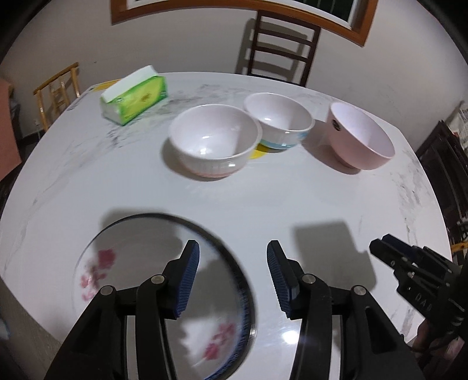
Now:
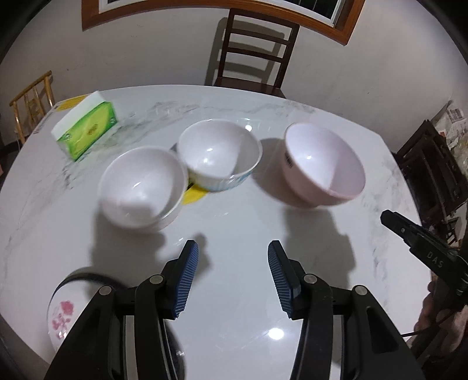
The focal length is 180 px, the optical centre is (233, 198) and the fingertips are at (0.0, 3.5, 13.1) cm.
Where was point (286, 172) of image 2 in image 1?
[333, 138]
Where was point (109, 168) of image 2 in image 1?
[179, 117]
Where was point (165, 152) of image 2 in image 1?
[236, 109]
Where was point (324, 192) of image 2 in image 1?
[367, 148]
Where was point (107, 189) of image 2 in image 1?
[179, 133]
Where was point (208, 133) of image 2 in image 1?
[266, 103]
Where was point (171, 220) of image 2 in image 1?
[240, 167]
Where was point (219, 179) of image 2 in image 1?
[285, 133]
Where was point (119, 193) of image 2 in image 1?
[190, 139]
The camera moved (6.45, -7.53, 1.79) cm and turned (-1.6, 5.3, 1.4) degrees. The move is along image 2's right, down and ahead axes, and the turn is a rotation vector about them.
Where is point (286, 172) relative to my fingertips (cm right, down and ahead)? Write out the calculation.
Same point in image 1: (333, 138)
Lens distortion: too large to triangulate
Depth by eye ~ 24.1 cm
Right of the camera ~ 7.4 cm
Down from the camera ~ -3.7 cm
Offset = (right, down, depth) - fingertips = (7.4, -3.7, 24.1) - (0.0, 3.5, 13.1) = (7.4, -7.2, 11.0) cm
Between the fingers? no
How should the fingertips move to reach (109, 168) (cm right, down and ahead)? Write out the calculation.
Same point in image 1: (179, 117)
Lens distortion: too large to triangulate
Depth by eye ~ 18.7 cm
Right of the camera ~ -15.7 cm
Down from the camera ~ -3.8 cm
Offset = (right, down, depth) - fingertips = (-15.7, -3.8, 18.7) - (0.0, 3.5, 13.1) = (-15.7, -7.3, 5.6) cm
Between the fingers? no
